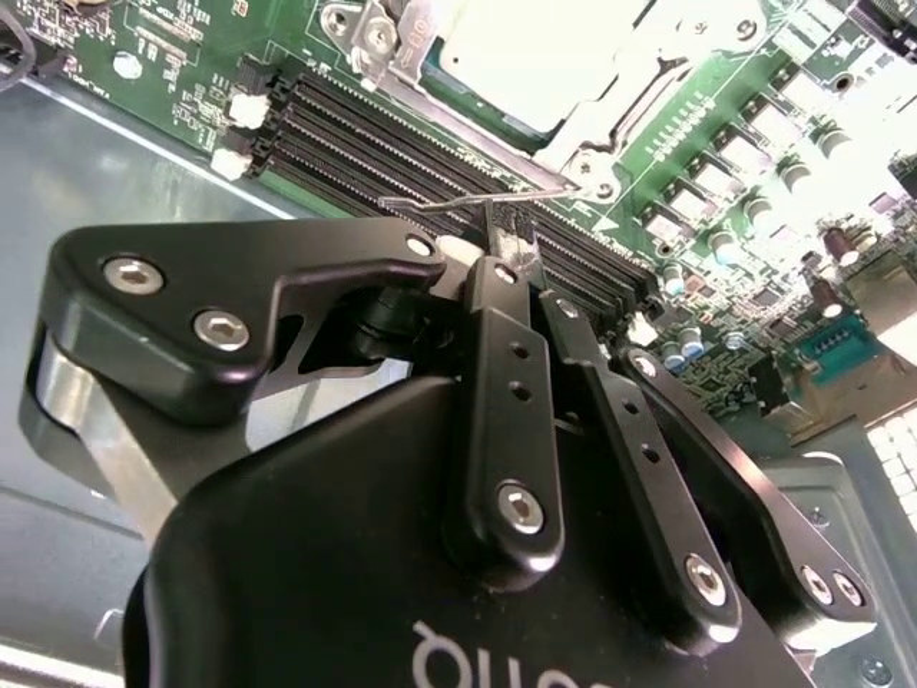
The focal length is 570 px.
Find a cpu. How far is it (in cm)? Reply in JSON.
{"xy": [539, 53], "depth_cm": 15.2}
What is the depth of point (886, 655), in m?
0.151
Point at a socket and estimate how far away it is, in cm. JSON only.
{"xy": [646, 79], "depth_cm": 15.5}
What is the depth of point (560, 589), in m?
0.071
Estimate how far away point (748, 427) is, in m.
0.237
